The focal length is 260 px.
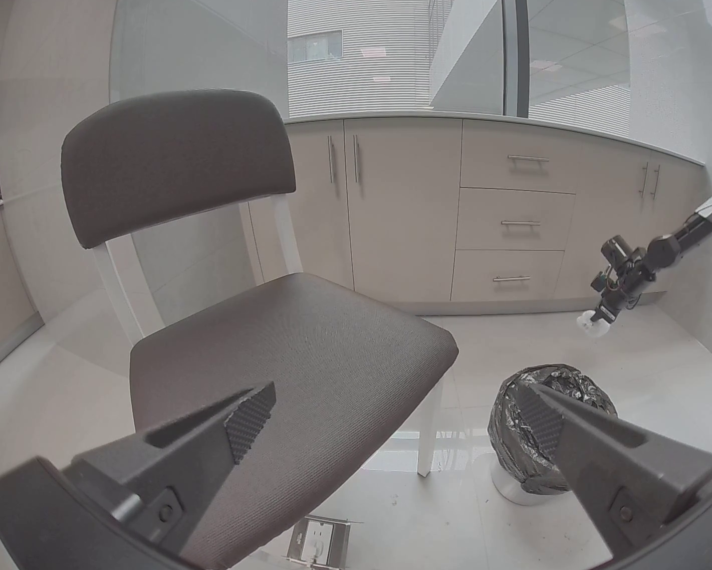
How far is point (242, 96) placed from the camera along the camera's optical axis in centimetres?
37.2

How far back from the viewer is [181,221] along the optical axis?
65.0cm

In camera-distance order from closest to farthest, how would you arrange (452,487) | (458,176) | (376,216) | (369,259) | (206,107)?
(206,107)
(452,487)
(458,176)
(376,216)
(369,259)

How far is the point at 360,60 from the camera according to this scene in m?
0.996

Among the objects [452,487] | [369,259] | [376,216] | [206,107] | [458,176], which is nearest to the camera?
[206,107]

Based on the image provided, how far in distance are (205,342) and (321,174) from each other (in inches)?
25.38

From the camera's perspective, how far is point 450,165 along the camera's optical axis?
0.728 metres

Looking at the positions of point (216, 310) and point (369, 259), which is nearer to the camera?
point (216, 310)

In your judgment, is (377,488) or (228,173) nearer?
(228,173)

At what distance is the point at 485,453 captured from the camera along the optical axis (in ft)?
1.796

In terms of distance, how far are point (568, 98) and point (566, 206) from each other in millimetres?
761

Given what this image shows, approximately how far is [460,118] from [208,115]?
2.247ft

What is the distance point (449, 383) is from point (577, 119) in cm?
145.6

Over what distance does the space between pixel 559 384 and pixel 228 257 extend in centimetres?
101.3

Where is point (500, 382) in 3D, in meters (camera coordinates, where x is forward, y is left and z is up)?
(0.735, -0.455, -0.324)

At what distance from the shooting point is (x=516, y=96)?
0.880 meters

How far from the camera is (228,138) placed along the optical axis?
1.228ft

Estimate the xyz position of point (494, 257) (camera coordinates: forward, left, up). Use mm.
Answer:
(857, -501, 93)

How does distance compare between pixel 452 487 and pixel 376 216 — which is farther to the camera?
pixel 376 216

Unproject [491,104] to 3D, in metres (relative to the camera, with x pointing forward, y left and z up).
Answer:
(1.007, -0.668, 0.913)

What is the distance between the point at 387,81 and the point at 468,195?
78.3cm

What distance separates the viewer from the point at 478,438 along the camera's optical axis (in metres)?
0.590

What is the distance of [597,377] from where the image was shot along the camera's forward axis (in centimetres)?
64.2
